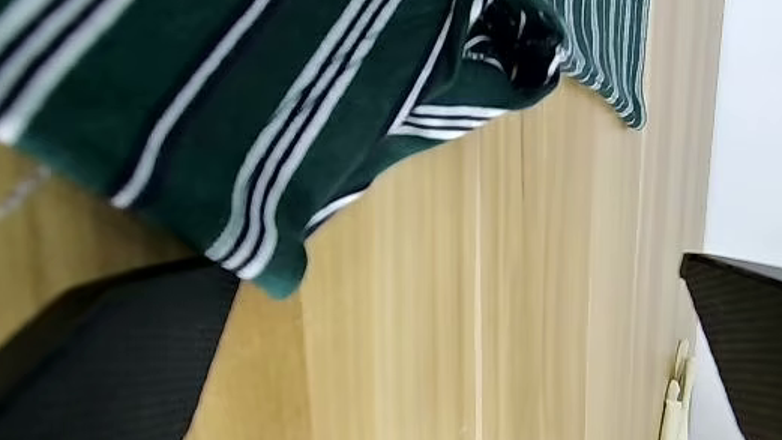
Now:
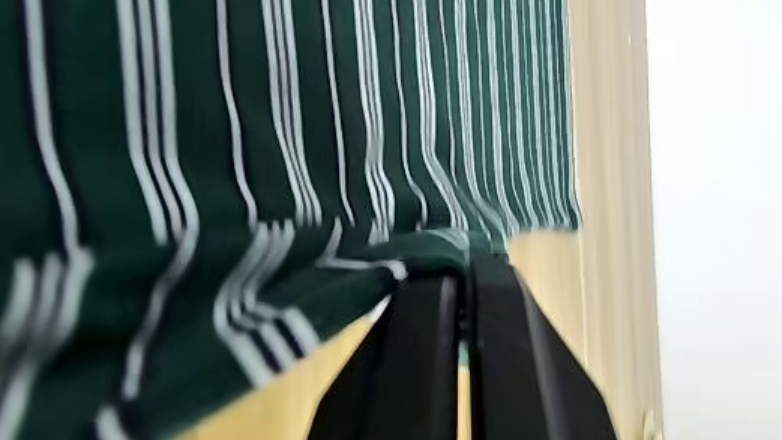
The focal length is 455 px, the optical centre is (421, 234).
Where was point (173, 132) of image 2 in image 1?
out of view
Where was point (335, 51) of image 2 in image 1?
out of view
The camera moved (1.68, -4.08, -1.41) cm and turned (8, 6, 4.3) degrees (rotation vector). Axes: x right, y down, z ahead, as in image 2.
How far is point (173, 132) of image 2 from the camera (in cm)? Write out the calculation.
Match in image 1: out of view, so can't triangulate
Estimated depth ≈ 10.2 cm
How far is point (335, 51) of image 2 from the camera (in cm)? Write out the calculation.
Match in image 1: out of view, so can't triangulate
Estimated depth ≈ 14.0 cm
